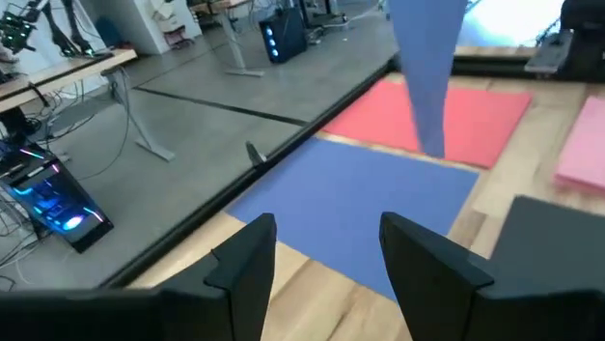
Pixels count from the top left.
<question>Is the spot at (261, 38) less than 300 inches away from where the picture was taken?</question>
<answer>Yes</answer>
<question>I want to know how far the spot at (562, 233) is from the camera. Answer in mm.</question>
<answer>340 millimetres from the camera.</answer>
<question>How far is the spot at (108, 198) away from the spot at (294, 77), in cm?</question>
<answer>They're about 200.1 centimetres apart.</answer>
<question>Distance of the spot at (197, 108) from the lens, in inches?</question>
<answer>I'd say 122.3 inches.</answer>
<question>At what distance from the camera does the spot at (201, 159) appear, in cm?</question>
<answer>Looks like 226.8 centimetres.</answer>
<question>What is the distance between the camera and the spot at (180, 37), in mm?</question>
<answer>Roughly 4945 millimetres.</answer>
